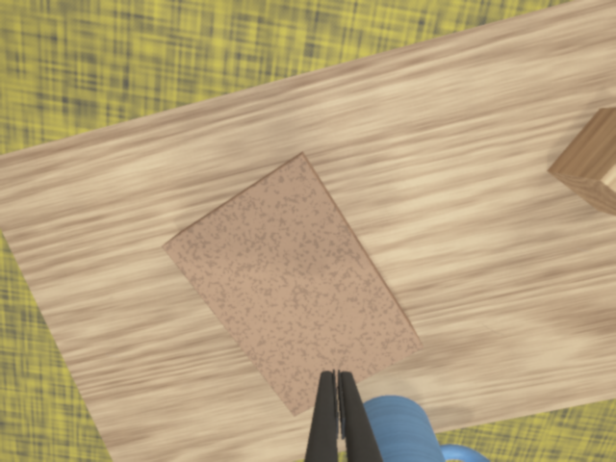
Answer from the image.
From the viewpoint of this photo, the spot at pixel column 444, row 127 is 24.0 centimetres away.
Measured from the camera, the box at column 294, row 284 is 23.3 centimetres away.
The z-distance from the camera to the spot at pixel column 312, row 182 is 21.6 centimetres.
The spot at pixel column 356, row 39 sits 22.9 centimetres from the camera.
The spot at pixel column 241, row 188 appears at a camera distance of 25.2 centimetres.
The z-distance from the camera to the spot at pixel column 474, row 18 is 22.6 centimetres.
